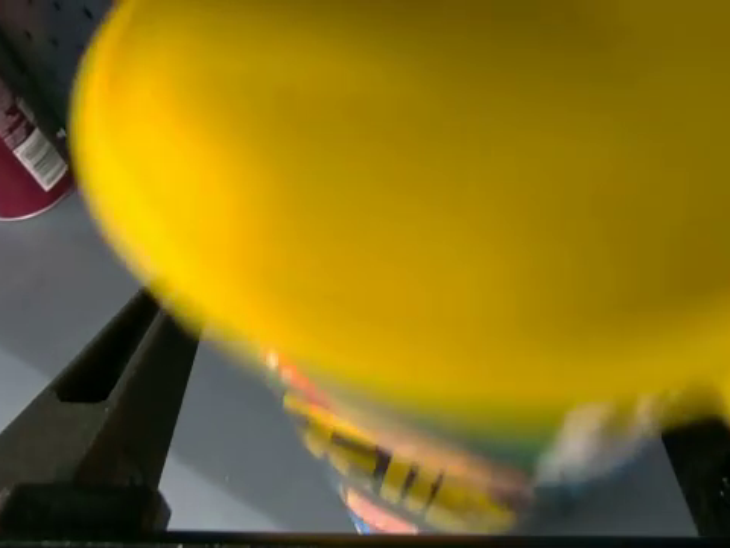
> Give the depth of point (282, 460) relative to the camera. In cm, please. Answer in JSON.
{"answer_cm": 23.1}
> Give the depth of point (315, 477) relative to the camera. In cm, please. Answer in JSON.
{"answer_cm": 22.5}
> Give the depth of point (15, 60) relative to the camera. In cm, please. Answer in JSON.
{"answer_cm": 31.3}
> Give the depth of point (6, 142) relative to the camera. In cm, please. Answer in JSON.
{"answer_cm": 30.2}
> Give the depth of point (114, 401) relative to the camera. In cm, please. Answer in JSON.
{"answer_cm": 7.6}
> Give the depth of point (11, 160) relative to the camera. In cm, please. Answer in JSON.
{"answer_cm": 30.8}
> What distance separates point (644, 484) from the camera in cm? Answer in JSON.
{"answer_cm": 21.3}
> Judging from the image, how far is point (114, 401) from point (644, 484) in cm? Answer in JSON.
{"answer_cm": 21.9}
